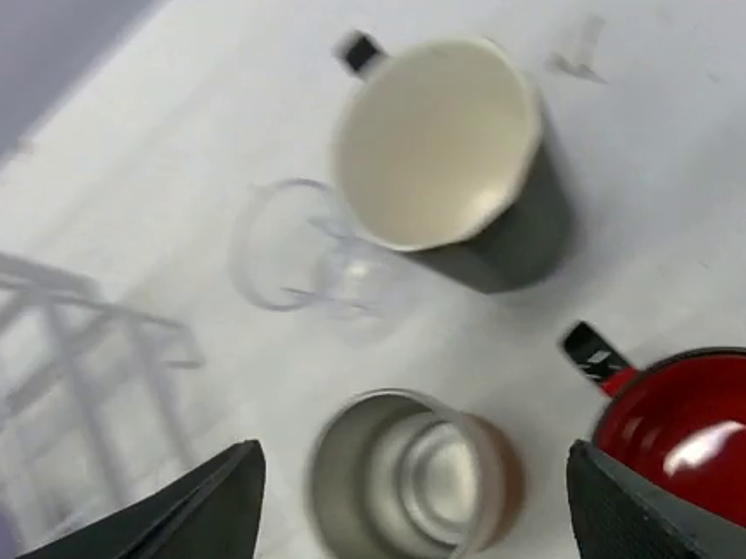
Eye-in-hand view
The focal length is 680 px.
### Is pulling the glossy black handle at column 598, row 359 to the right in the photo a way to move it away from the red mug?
no

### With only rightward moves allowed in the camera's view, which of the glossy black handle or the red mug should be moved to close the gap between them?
the glossy black handle

